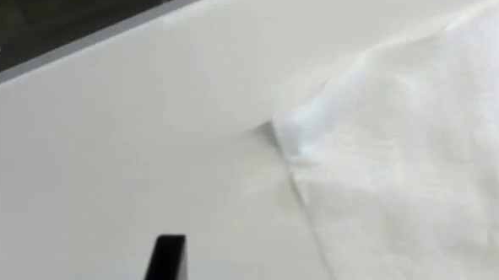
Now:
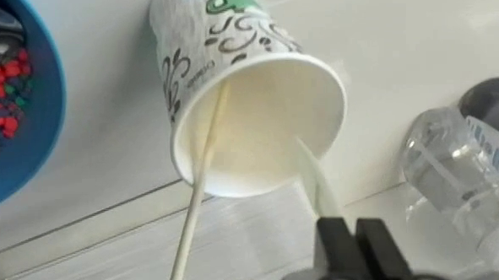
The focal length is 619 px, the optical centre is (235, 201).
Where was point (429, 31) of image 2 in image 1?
out of view
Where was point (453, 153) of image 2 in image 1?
out of view
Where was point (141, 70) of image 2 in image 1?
out of view
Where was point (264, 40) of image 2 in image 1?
out of view
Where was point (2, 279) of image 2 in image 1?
out of view
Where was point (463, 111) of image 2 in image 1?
out of view
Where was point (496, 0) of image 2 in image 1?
out of view
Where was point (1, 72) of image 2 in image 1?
out of view
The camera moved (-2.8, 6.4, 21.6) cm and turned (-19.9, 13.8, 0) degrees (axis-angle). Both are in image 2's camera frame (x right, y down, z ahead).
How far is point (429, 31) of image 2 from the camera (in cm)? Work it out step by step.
Same point in image 1: out of view, so can't triangulate
Depth by eye ≈ 43.6 cm
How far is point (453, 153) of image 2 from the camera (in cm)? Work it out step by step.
Same point in image 1: out of view, so can't triangulate
Depth by eye ≈ 48.7 cm
